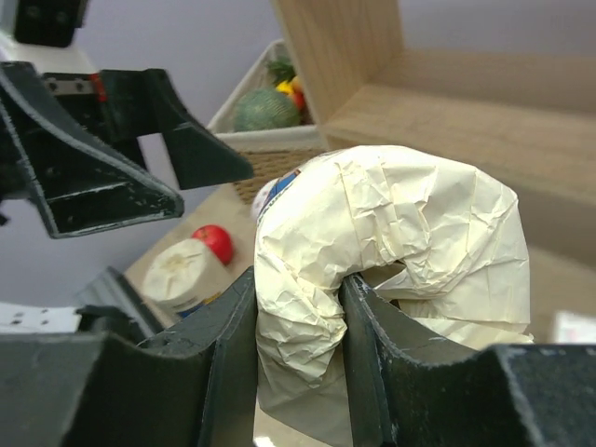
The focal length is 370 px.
- point (113, 328) or point (372, 324) in front: point (372, 324)
- farther from viewpoint point (259, 254) vs point (230, 380): point (259, 254)
- point (346, 234) observed depth: 11.5 cm
- sensor-to-point (368, 375) distance: 7.9 cm
- point (34, 198) range from camera: 20.8 cm
- dist point (372, 324) to point (34, 198): 21.5 cm
- range point (259, 254) to point (113, 328): 48.3 cm
